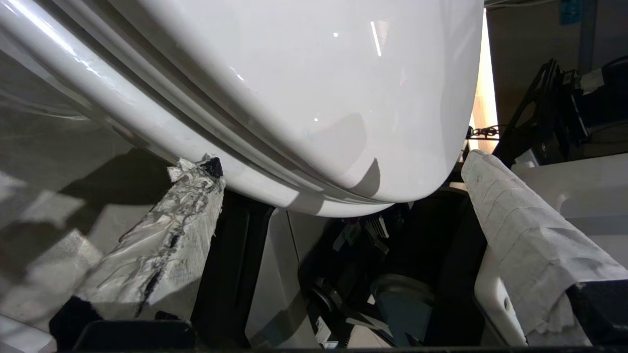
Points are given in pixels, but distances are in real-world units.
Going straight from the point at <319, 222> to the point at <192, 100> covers 384 millimeters.
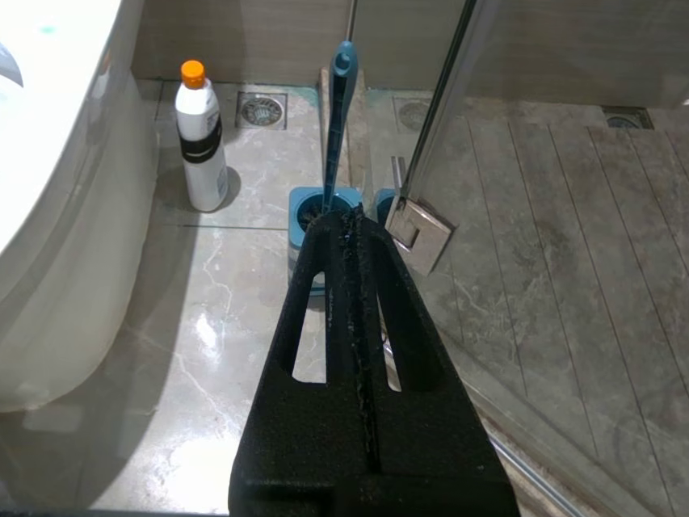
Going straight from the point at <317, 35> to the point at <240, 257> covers 404 millimeters.
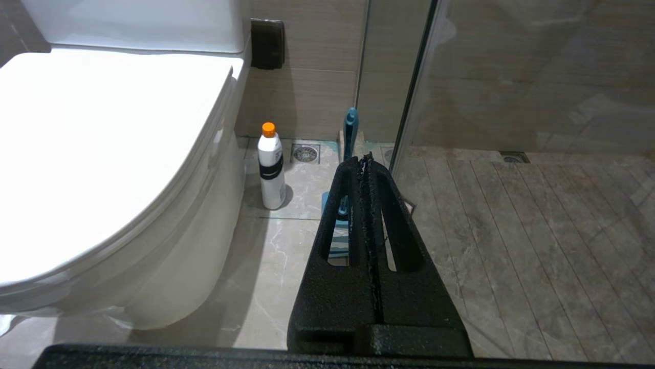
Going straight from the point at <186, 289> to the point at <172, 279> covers 66 millimeters.
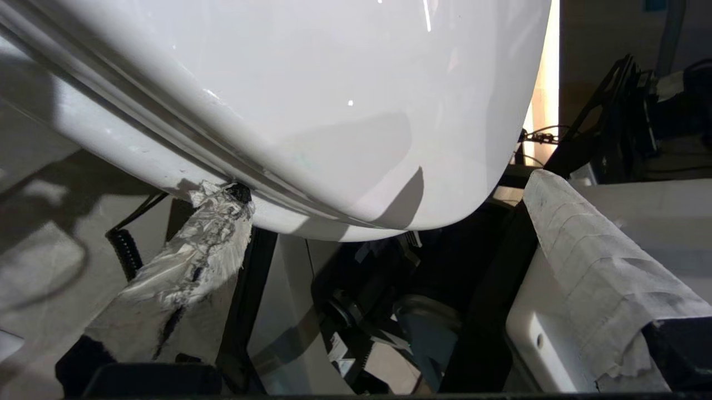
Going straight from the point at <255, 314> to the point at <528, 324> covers 290 millimeters.
